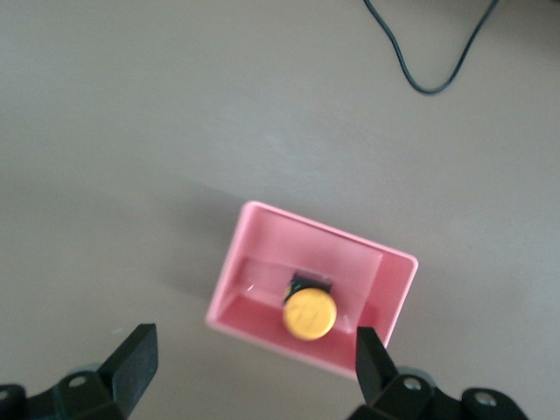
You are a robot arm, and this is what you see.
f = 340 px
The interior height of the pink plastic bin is 0.07 m.
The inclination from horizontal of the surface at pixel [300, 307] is 5°.
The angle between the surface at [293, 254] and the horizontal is 1°.
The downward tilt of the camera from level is 85°.
